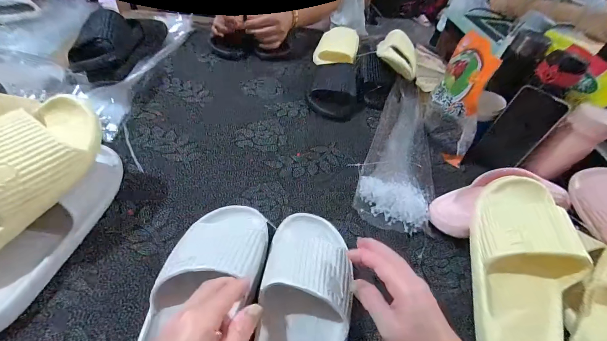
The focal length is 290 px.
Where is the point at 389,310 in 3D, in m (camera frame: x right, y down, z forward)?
(0.085, 0.138, 0.286)

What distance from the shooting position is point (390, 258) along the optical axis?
12.53 inches

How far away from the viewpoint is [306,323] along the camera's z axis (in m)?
0.331

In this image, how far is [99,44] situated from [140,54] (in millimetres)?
83

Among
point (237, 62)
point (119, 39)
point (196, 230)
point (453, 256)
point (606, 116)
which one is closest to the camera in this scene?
point (196, 230)

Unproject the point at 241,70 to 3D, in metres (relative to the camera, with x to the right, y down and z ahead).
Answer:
(-0.152, -0.245, 0.714)

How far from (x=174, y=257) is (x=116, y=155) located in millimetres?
232

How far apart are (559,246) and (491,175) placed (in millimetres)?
158

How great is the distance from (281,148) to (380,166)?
0.609ft

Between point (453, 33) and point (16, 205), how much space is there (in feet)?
3.449

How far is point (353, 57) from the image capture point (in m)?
0.703

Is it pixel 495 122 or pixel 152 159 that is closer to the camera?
pixel 152 159

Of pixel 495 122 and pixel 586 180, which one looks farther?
pixel 495 122

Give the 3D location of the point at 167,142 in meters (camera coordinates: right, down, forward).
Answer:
(-0.242, -0.049, 0.516)

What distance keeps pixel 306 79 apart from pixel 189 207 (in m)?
0.409

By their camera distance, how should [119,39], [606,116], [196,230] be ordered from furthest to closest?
[119,39]
[606,116]
[196,230]

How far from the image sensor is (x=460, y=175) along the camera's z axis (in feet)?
1.862

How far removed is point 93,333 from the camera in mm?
313

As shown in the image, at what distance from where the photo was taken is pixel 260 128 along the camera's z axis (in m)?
0.574

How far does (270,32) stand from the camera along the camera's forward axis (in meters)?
0.725

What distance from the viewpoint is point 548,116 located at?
0.490m

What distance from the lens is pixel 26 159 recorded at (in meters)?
0.310

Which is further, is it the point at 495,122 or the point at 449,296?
the point at 495,122
